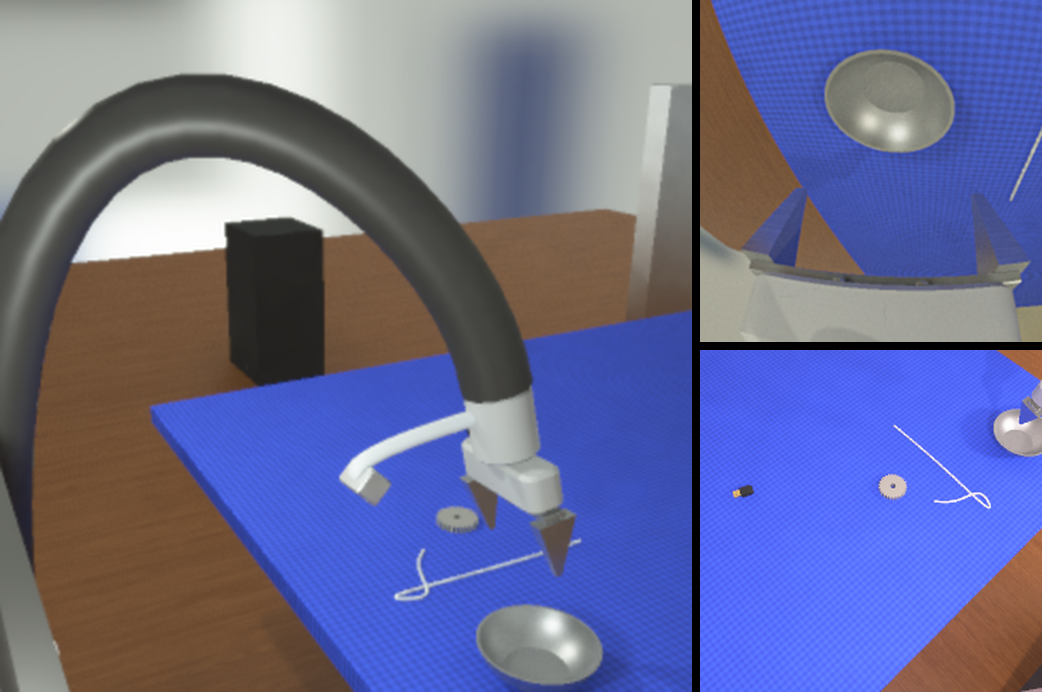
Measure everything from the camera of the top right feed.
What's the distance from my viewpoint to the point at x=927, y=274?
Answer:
743 mm.
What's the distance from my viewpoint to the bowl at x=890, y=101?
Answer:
248 mm.
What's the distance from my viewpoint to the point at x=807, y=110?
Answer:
289 mm.
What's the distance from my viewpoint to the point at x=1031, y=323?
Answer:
1158 mm.
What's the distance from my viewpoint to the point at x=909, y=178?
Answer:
353 mm.
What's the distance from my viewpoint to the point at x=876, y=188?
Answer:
392 mm.
